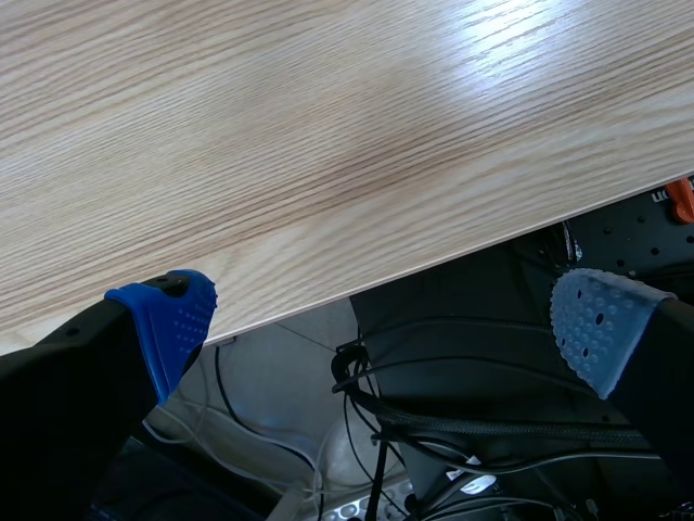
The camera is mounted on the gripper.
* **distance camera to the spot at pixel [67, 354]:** 7 cm
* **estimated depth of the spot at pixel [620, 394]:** 9 cm
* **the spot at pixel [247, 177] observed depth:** 19 cm
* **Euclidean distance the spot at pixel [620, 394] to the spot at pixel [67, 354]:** 10 cm
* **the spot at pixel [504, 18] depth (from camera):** 18 cm
